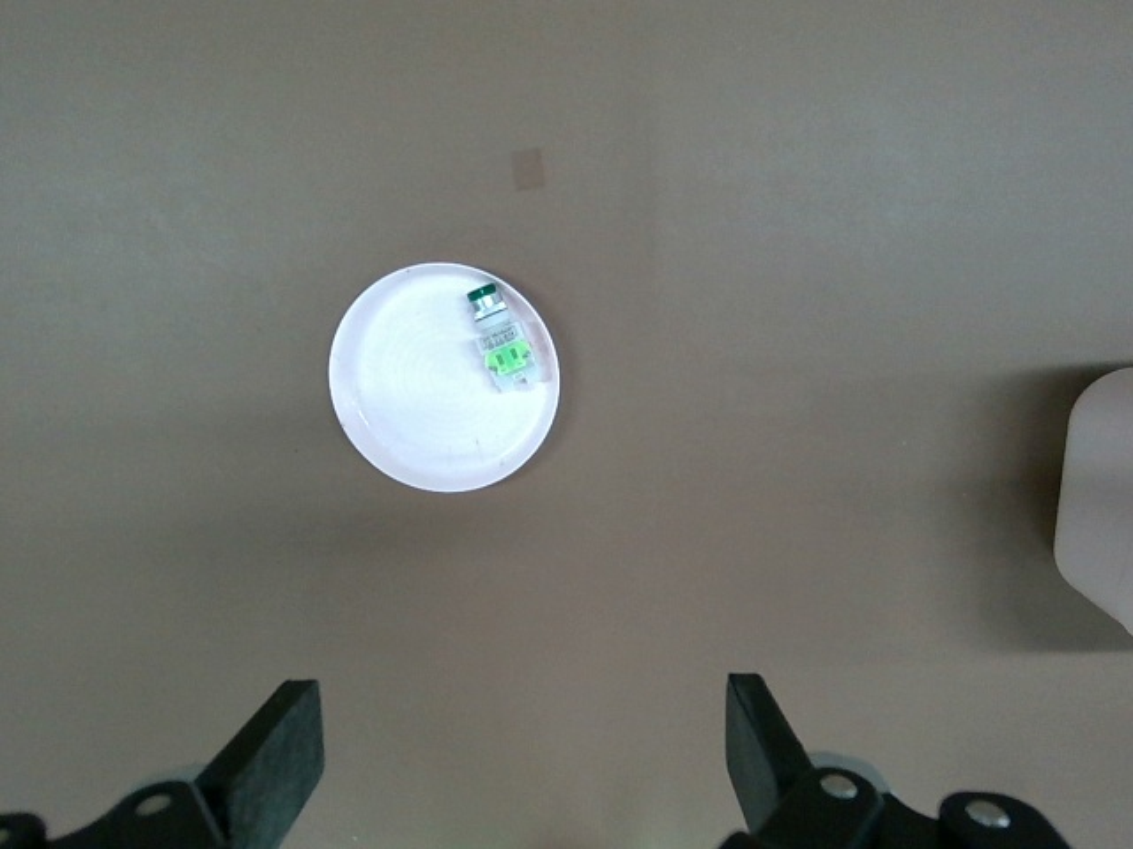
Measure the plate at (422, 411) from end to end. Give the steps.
Physical size ≈ 18.4 cm
Opposite edges: (330, 377), (558, 377)
Apparent size = 558 − 330 = 228 px
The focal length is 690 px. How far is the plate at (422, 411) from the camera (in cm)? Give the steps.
Depth = focal length × physical size / apparent size = 690 × 18.4 / 228 = 55.7 cm
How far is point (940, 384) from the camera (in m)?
0.555
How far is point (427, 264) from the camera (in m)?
0.527
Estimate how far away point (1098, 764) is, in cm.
62.2
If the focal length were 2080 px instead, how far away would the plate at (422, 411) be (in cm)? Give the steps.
Depth = focal length × physical size / apparent size = 2080 × 18.4 / 228 = 167.9 cm
